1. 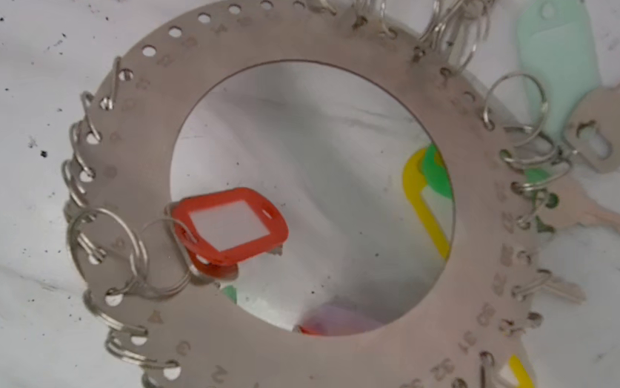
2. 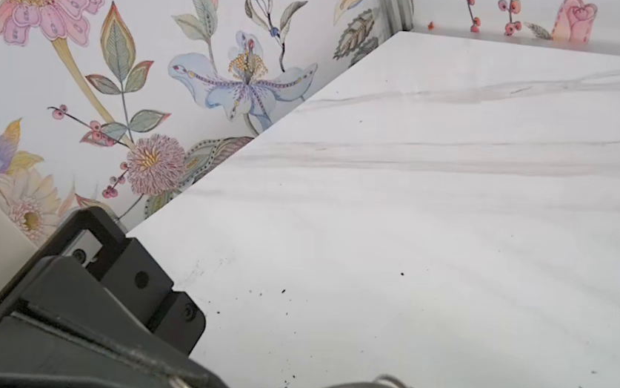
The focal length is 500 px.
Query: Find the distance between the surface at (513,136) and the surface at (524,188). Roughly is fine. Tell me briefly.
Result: roughly 0.08m
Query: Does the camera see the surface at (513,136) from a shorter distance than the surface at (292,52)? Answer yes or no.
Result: Yes
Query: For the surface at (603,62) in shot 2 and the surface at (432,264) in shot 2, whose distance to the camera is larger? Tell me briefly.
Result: Farther: the surface at (603,62) in shot 2
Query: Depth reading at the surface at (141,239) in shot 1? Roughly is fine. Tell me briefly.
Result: 0.13m from the camera.
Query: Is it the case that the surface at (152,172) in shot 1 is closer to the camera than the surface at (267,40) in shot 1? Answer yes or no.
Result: Yes
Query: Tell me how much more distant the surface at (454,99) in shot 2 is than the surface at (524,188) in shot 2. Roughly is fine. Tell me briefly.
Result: Roughly 0.15m.
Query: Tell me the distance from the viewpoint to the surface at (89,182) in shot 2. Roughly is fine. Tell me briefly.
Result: Roughly 0.65m from the viewpoint.
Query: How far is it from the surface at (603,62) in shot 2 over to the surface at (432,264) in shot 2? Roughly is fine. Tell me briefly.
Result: Best guess: 0.31m.
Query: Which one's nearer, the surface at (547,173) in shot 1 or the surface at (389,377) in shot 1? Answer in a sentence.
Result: It's the surface at (389,377) in shot 1.
